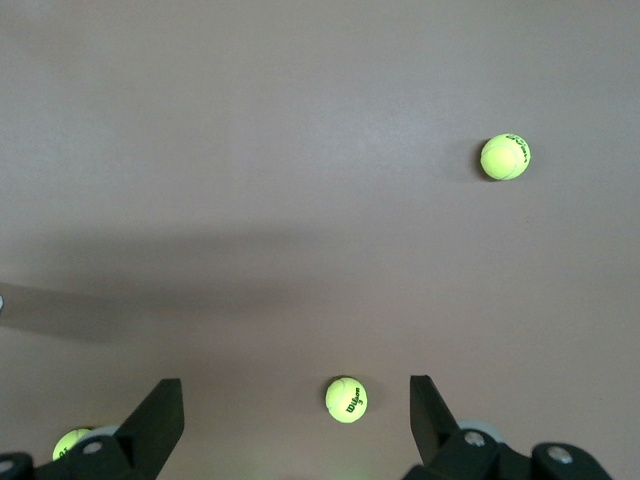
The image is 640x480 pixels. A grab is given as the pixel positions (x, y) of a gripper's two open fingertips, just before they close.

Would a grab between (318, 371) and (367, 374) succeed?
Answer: No

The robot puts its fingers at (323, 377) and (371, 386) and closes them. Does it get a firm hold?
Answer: No

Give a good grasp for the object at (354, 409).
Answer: [[320, 399], [371, 395]]

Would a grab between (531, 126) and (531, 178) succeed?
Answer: No

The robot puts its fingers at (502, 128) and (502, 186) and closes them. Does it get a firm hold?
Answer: Yes

